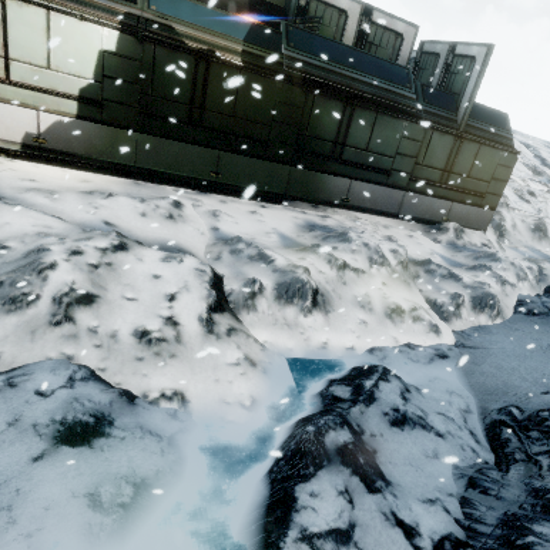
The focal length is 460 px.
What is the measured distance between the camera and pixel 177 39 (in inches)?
424

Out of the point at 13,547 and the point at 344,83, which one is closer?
the point at 13,547

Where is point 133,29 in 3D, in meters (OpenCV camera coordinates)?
(-2.74, -4.80, 10.37)

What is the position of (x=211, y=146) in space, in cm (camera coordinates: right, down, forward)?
(-139, -291, 1145)

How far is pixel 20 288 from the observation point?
630 cm

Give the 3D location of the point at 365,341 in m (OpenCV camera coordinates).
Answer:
(1.69, 1.24, 8.24)

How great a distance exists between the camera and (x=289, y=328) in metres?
7.85

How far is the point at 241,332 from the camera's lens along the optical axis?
7302mm

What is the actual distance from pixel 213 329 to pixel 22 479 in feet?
10.3

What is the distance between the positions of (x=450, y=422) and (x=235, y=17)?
10.2 metres

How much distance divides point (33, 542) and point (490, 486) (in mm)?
4836

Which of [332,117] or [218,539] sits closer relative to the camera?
[218,539]

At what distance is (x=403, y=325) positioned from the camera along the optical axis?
885cm

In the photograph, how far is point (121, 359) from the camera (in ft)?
19.7

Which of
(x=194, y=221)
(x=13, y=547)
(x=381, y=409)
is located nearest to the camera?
(x=13, y=547)

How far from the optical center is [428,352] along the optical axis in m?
8.34

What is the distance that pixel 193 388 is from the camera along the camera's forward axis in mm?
6010

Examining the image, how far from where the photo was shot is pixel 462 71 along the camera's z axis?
13.6 m

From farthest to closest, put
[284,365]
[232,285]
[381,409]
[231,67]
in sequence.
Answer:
[231,67] > [232,285] > [284,365] > [381,409]

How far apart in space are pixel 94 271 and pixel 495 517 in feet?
19.9

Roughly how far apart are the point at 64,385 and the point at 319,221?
26.6ft

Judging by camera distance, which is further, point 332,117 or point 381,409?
point 332,117

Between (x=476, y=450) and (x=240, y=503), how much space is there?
11.1ft
